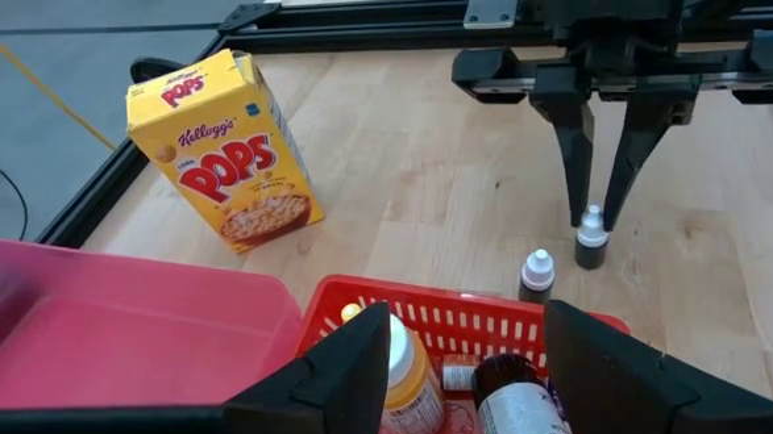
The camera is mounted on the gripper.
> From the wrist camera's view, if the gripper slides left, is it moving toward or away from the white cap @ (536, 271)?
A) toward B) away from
B
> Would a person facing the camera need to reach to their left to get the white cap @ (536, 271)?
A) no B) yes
B
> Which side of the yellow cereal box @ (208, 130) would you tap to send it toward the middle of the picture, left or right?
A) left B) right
A
